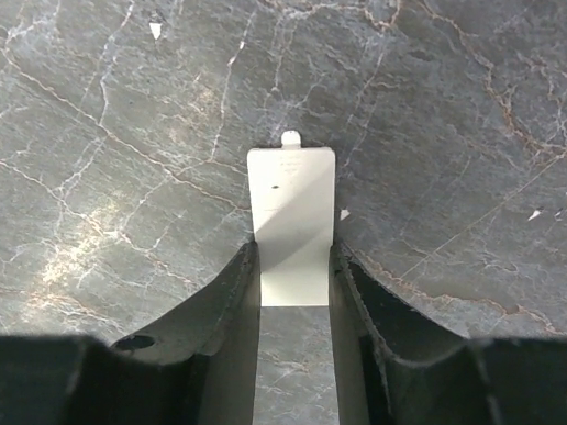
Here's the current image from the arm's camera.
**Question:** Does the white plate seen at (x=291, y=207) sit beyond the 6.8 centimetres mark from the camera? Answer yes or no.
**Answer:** yes

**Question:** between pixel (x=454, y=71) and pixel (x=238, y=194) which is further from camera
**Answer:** pixel (x=238, y=194)

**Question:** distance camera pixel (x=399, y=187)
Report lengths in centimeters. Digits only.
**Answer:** 13.6

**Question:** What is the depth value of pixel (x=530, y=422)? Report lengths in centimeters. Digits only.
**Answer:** 3.1

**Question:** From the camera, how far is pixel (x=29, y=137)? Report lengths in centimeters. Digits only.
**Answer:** 13.0

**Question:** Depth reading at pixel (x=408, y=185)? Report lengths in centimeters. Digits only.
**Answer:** 13.5

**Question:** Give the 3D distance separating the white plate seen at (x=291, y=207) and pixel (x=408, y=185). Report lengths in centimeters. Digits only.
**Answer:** 3.4

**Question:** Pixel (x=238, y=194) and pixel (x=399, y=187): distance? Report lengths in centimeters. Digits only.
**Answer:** 4.7

